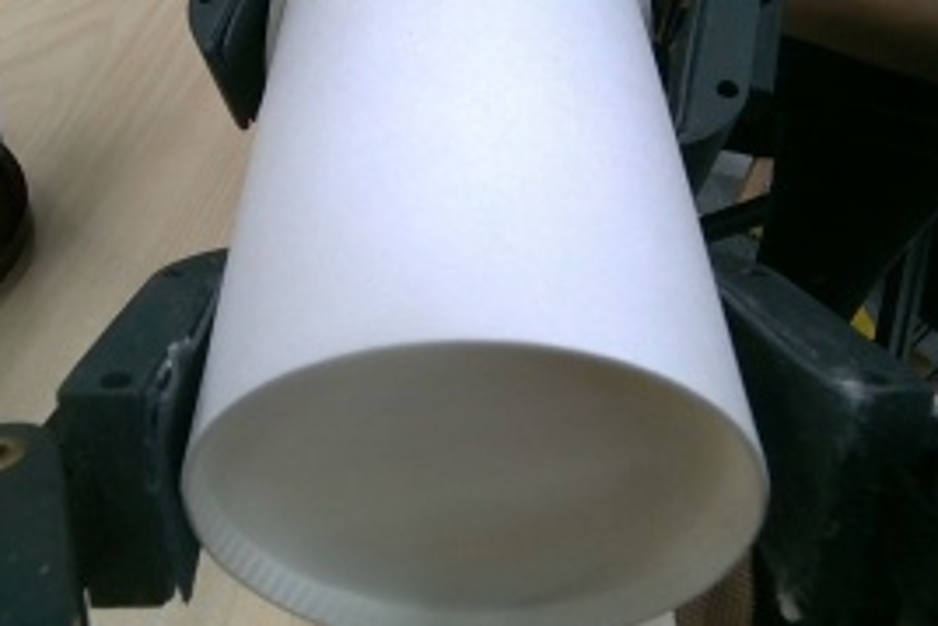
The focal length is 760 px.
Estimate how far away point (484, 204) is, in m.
0.063
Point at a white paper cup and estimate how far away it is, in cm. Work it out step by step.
Position in the image: (474, 466)
Edge pixels: (218, 313), (687, 197)
Apparent size = sqrt((687 - 218)^2 + (313 - 197)^2) = 483 px
Actual size: about 4.8 cm
Depth = focal length * actual size / apparent size = 760 * 4.8 / 483 = 7.6 cm
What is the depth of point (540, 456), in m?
0.068
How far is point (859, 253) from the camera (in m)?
0.386
